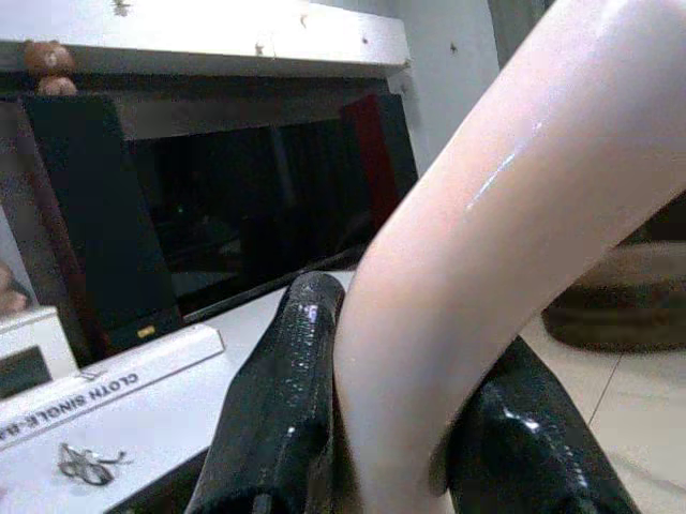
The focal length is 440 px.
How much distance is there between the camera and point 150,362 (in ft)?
2.838

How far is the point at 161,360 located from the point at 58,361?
389 millimetres

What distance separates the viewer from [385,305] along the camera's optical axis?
0.060 metres

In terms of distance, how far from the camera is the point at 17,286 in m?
1.208

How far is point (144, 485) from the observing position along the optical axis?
539 millimetres

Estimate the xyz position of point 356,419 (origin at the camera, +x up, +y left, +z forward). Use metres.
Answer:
(-0.024, -0.002, 0.062)

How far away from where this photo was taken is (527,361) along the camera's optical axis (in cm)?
6.3

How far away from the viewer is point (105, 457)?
631mm

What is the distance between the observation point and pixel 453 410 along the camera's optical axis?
60 mm

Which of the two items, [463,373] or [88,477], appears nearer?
[463,373]

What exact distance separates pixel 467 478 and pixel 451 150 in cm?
4.6

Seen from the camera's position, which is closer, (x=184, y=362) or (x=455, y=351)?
(x=455, y=351)

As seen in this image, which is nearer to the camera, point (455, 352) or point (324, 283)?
point (455, 352)

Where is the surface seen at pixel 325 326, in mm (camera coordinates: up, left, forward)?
(-12, 3, 68)

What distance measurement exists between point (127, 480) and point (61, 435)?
0.294m

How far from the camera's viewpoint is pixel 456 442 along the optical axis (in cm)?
6.4

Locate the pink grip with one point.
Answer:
(504, 236)
